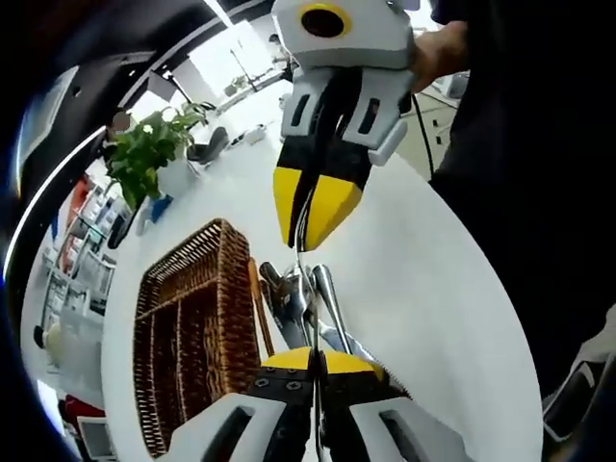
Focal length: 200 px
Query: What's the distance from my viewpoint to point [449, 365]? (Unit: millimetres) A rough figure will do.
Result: 122
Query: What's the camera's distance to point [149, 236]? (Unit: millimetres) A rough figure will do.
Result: 506
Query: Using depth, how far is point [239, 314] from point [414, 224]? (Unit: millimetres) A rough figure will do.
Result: 206
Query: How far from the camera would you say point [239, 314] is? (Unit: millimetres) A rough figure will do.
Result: 191
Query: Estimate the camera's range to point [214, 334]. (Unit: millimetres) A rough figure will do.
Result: 212
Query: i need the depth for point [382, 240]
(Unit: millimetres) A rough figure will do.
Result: 204
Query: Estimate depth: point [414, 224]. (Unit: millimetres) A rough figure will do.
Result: 198
